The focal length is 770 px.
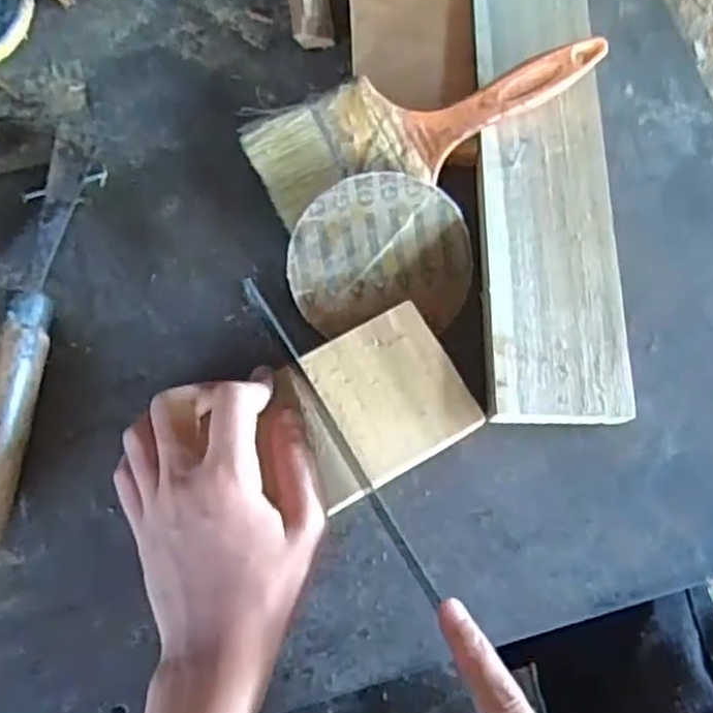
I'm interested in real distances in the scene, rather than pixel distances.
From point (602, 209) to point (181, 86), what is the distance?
0.792 feet

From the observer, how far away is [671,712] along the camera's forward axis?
35.6 centimetres

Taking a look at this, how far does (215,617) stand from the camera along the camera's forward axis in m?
0.306

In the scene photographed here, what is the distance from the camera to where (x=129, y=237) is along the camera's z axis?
404 mm

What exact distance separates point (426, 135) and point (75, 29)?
216mm

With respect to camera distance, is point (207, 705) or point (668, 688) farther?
point (668, 688)

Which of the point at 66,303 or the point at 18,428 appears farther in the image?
the point at 66,303

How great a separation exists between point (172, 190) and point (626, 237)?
24.6 centimetres

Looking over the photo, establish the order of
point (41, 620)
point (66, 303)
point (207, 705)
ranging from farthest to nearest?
point (66, 303), point (41, 620), point (207, 705)

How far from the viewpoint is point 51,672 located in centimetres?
34.0

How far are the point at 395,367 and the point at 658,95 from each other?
0.235 m

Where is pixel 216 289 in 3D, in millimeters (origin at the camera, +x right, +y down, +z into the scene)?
(-72, -34, 395)

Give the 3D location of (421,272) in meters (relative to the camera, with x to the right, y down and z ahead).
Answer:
(0.033, -0.044, 0.394)

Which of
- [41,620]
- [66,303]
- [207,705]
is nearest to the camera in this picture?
[207,705]

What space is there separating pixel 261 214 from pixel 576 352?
17.7cm

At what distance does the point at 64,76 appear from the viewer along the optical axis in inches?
17.00

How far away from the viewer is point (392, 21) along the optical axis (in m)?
0.424

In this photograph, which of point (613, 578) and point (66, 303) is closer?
point (613, 578)

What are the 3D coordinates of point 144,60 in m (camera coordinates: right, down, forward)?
(-0.121, -0.168, 0.435)

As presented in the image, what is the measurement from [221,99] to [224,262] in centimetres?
9.9

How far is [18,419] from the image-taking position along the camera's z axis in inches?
13.88

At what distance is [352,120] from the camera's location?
1.275 feet

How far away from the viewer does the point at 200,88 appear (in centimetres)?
43.1
